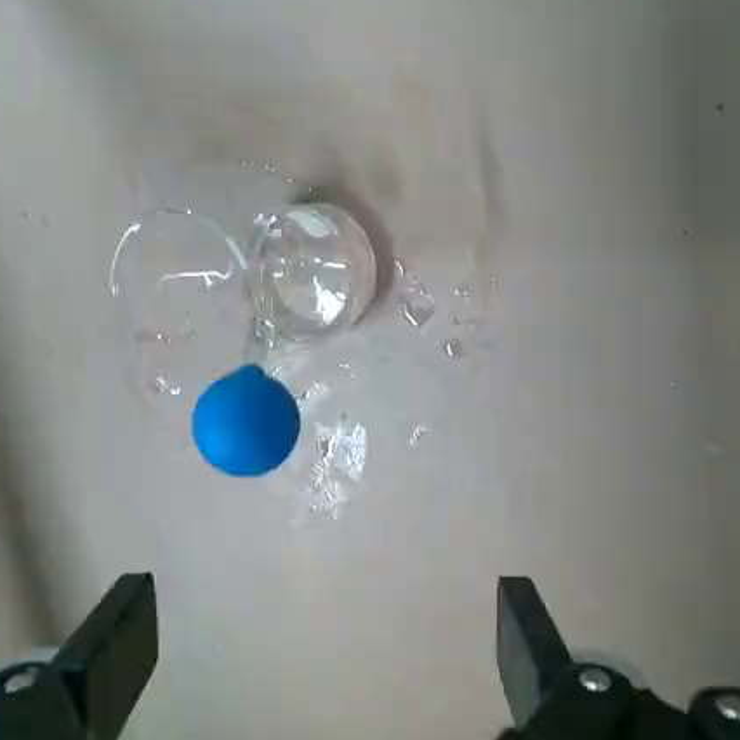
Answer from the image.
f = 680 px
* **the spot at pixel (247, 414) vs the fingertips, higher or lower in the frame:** higher
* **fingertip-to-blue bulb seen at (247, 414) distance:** 7 centimeters
